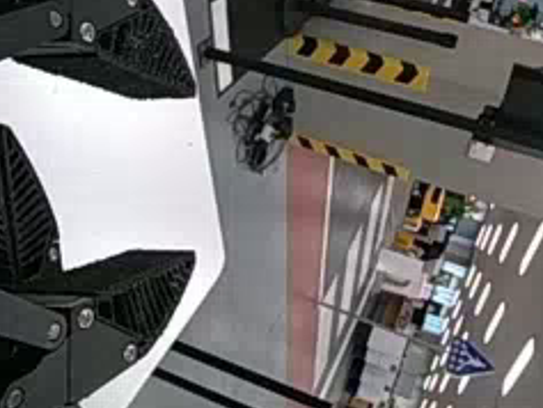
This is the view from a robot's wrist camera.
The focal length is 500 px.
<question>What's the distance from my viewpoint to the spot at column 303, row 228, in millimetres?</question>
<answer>4164mm</answer>
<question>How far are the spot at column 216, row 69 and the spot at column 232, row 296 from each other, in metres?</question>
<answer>1.583m</answer>
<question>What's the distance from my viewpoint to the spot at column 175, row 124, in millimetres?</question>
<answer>658mm</answer>
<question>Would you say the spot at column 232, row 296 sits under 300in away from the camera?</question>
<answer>yes</answer>
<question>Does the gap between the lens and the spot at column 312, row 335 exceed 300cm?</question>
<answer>yes</answer>
